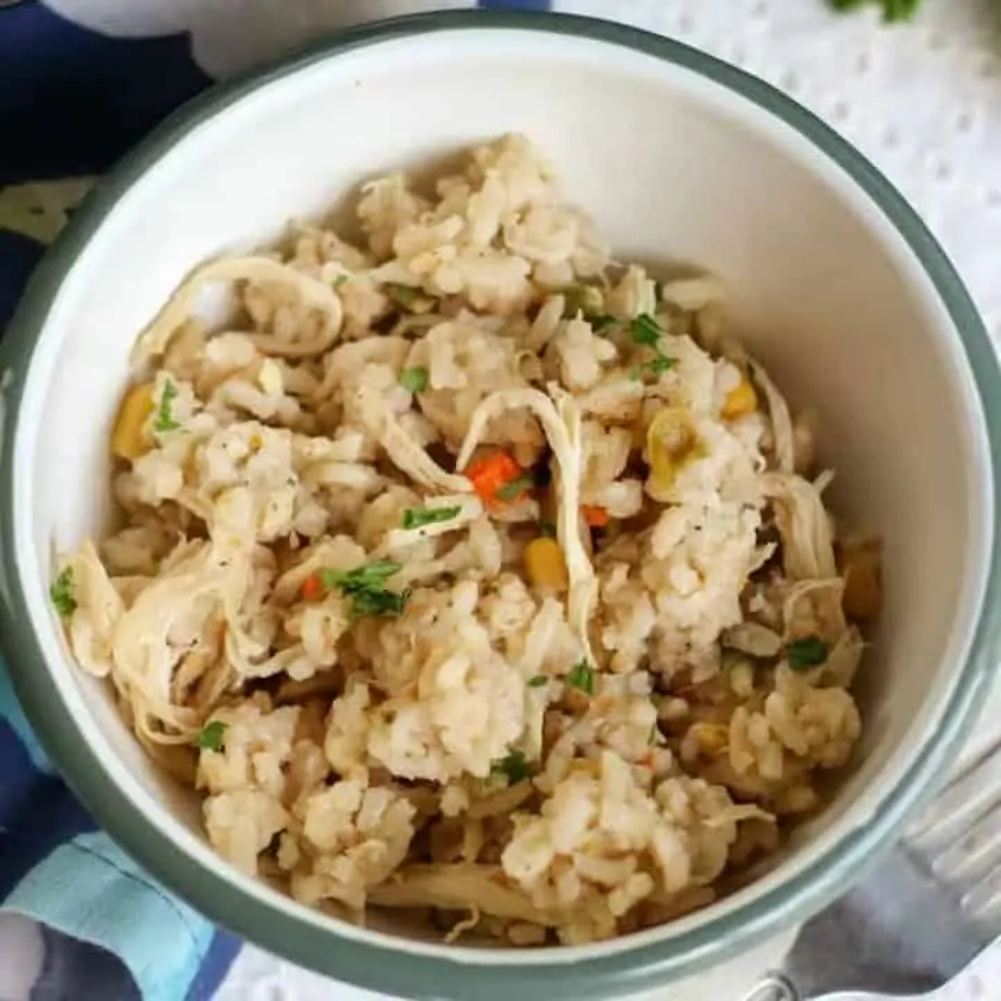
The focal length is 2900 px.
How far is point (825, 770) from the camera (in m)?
0.394
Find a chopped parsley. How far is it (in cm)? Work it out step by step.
Position in the image: (369, 588)
Opposite edges: (320, 573), (408, 599)
Size in the image = sqrt((408 - 320)^2 + (599 - 573)^2) = 92 px
Real size: about 1.2 cm
Distance from the camera = focal length * real size / size in the image = 2900 * 1.2 / 92 = 37.8 cm
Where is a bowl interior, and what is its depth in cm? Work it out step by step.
Position in the image: (647, 209)
Opposite edges: (84, 250), (973, 403)
Size in the image = sqrt((973 - 84)^2 + (403 - 250)^2) = 902 px
Real size: about 12.7 cm
Distance from the camera = focal length * real size / size in the image = 2900 * 12.7 / 902 = 40.8 cm
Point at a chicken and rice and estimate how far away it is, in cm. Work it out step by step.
Position in the image: (476, 570)
Opposite edges: (159, 320), (793, 820)
Size in the image = sqrt((793 - 159)^2 + (820 - 320)^2) = 807 px
Real size: about 11.0 cm
Distance from the camera = focal length * real size / size in the image = 2900 * 11.0 / 807 = 39.5 cm
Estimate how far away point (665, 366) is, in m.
0.404
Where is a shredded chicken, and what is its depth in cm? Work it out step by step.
Position in the image: (252, 274)
Opposite edges: (146, 327), (338, 299)
Size in the image = sqrt((338 - 146)^2 + (327 - 299)^2) = 194 px
Real size: about 2.8 cm
Distance from the camera = focal length * real size / size in the image = 2900 * 2.8 / 194 = 41.9 cm
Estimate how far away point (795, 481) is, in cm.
41.1
